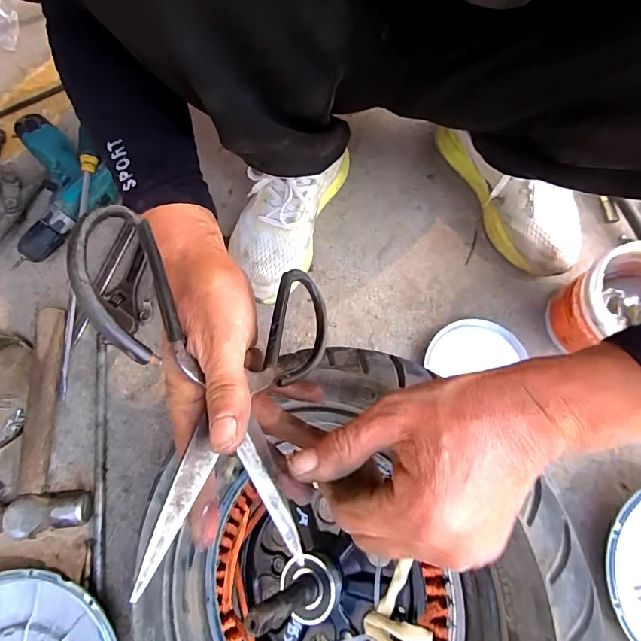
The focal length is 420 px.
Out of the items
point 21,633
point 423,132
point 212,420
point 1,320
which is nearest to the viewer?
point 212,420

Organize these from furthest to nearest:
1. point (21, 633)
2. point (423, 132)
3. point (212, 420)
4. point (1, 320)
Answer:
point (423, 132), point (1, 320), point (21, 633), point (212, 420)

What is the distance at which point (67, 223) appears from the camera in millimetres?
527

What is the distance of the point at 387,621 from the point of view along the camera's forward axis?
13.43 inches

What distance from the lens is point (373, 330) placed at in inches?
21.27

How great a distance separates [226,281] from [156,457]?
34.5cm

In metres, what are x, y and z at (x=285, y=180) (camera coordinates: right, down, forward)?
(-0.041, -0.164, 0.478)

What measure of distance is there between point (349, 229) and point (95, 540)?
1.555 feet

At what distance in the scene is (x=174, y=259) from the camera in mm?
255

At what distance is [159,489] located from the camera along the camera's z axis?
0.41 meters

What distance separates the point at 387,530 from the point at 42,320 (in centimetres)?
47.9

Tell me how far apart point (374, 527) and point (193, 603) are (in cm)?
27.3

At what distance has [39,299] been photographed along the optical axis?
21.54 inches

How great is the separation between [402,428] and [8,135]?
0.73 metres

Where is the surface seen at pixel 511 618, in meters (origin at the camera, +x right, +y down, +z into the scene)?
(0.121, 0.188, 0.291)

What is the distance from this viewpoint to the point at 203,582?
15.86 inches

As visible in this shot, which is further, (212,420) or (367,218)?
(367,218)

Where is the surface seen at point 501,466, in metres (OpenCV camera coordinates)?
(0.086, 0.068, 0.213)

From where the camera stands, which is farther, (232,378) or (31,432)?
(31,432)

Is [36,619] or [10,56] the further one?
[10,56]

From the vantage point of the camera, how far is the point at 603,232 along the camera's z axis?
0.57 meters

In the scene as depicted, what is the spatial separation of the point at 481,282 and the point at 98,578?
22.04 inches

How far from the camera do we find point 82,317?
0.53 metres
